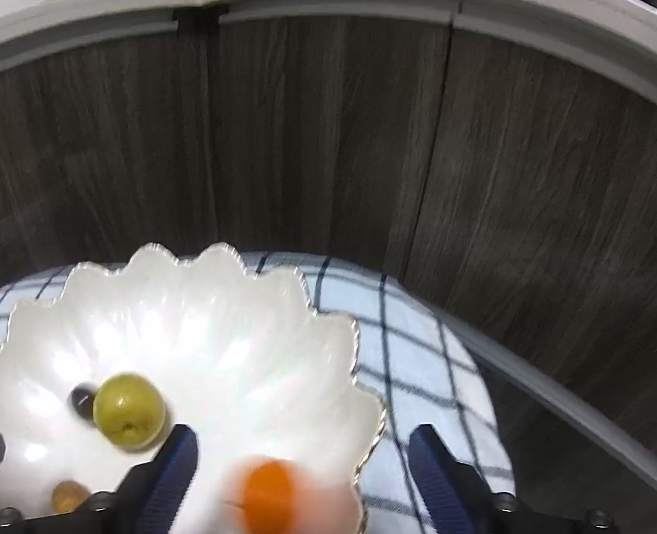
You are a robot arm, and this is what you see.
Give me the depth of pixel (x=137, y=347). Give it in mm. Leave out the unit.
254
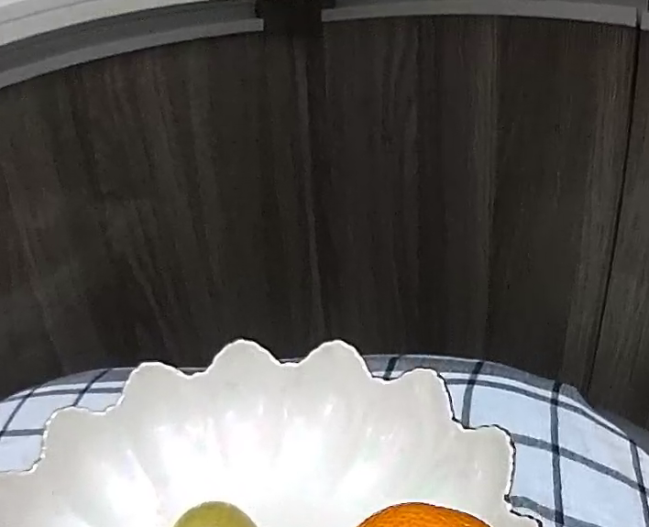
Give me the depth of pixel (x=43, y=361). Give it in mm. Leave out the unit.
534
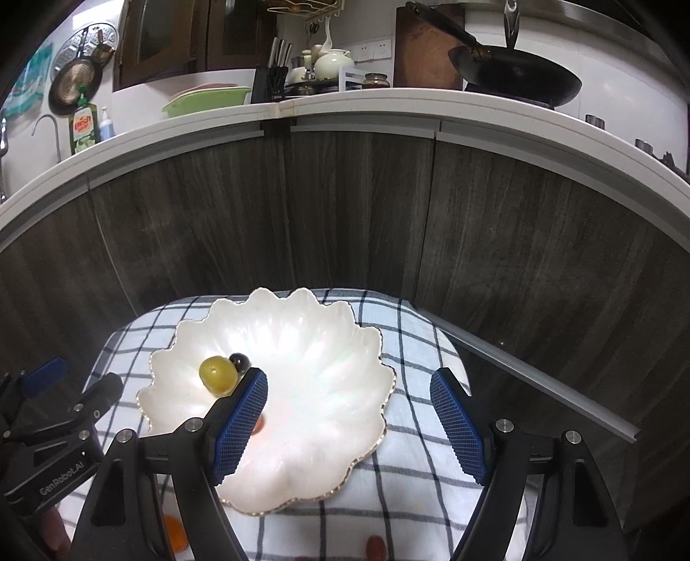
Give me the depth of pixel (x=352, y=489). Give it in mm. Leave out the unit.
212
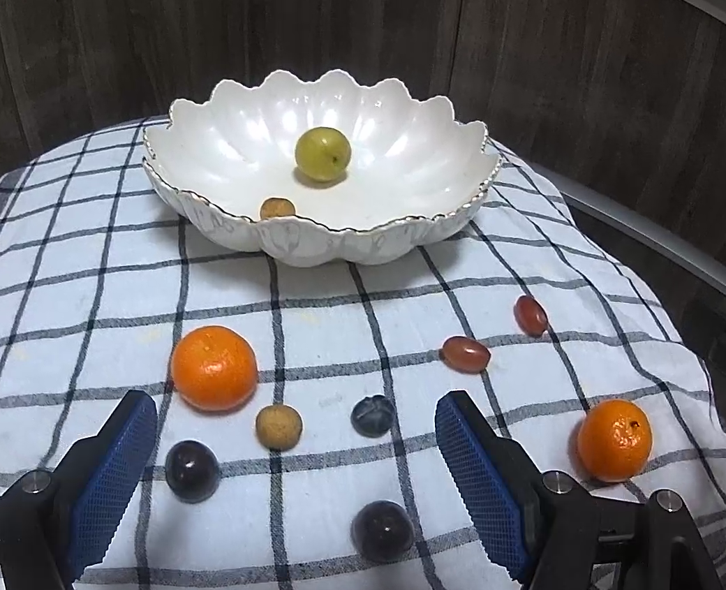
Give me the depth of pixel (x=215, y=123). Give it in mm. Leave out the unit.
371
